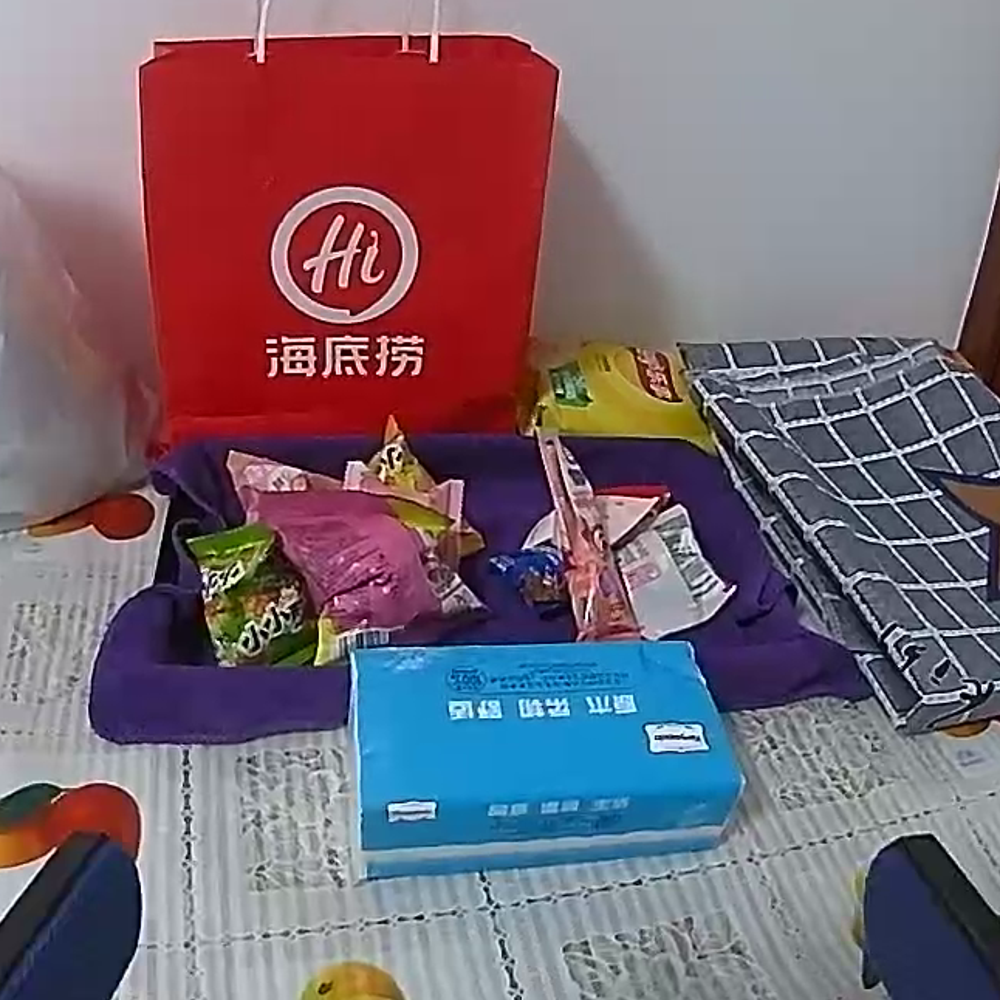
Roughly where is the blue tissue pack relative to the camera, in centimetres? Use x forward, y left, z up for the axes and give x, y, z.
(36.6, 0.5, -6.6)
